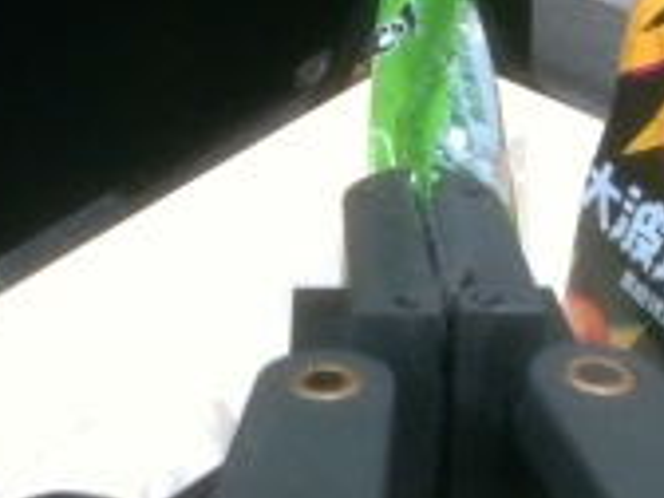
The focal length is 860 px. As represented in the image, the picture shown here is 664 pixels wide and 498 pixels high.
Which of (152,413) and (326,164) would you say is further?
(326,164)

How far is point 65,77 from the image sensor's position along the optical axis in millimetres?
1288

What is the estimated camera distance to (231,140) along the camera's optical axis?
1.552m

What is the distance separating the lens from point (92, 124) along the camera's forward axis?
1.361 meters

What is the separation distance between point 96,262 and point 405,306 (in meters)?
0.444

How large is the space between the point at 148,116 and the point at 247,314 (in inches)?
40.78

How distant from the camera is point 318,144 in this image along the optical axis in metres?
0.547

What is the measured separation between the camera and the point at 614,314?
29.1 centimetres

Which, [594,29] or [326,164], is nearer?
[326,164]

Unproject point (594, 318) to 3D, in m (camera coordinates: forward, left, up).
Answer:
(0.303, -0.092, -0.024)

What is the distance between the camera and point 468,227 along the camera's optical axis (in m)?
0.094

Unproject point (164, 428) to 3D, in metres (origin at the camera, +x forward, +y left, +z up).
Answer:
(0.407, 0.078, -0.083)

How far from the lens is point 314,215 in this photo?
499 mm

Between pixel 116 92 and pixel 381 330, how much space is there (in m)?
1.349

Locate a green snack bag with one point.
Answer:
(436, 65)

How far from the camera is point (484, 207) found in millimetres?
98

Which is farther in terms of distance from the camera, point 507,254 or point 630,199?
point 630,199

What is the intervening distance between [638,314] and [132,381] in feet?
0.826
